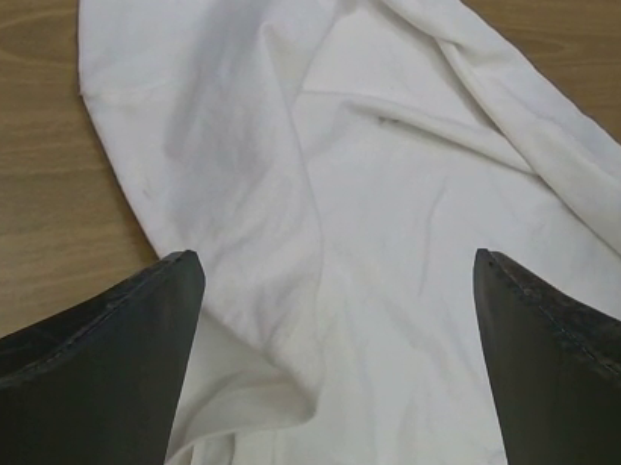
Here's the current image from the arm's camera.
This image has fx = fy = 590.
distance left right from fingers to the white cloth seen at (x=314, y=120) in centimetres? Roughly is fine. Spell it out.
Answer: Left two centimetres
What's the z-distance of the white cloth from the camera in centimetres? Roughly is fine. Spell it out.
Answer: Thirty-four centimetres
